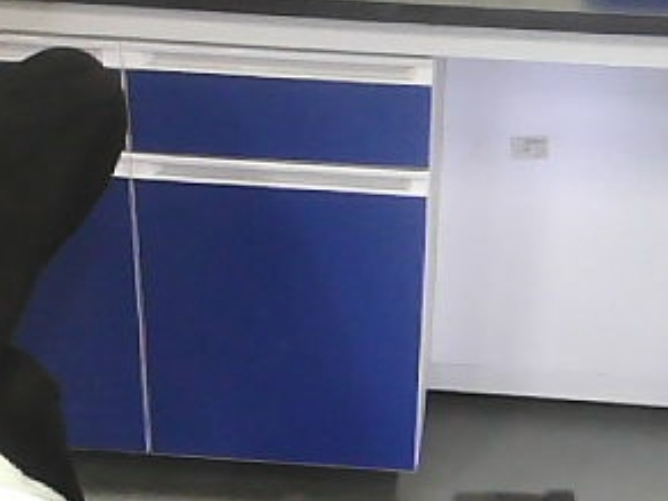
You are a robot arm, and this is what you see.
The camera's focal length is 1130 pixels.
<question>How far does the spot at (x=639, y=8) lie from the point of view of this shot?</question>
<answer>132 cm.</answer>
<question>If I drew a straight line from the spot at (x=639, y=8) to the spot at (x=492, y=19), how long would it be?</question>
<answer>18 cm.</answer>
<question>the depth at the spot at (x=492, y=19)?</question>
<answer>131 cm.</answer>
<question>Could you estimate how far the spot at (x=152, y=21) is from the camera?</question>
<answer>138 cm.</answer>
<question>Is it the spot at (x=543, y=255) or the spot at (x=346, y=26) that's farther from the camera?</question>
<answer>The spot at (x=543, y=255).</answer>
